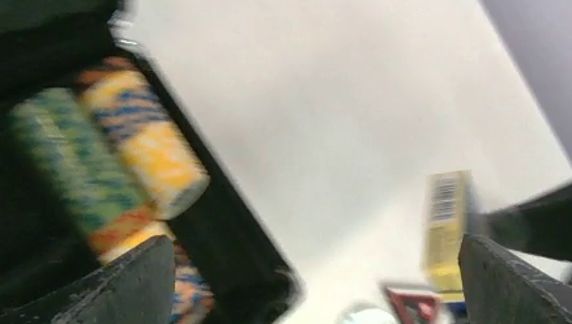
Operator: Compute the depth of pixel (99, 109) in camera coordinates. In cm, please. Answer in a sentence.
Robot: The z-distance from the camera to pixel (99, 109) is 34.3cm.
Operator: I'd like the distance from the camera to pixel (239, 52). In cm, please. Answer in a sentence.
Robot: Along the camera's viewing axis, pixel (239, 52) is 46.5cm out.
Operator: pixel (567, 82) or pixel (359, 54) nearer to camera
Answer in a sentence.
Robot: The nearer to the camera, of pixel (567, 82) and pixel (359, 54), is pixel (359, 54).
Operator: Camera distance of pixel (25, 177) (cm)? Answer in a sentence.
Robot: The picture puts pixel (25, 177) at a depth of 32.7cm.
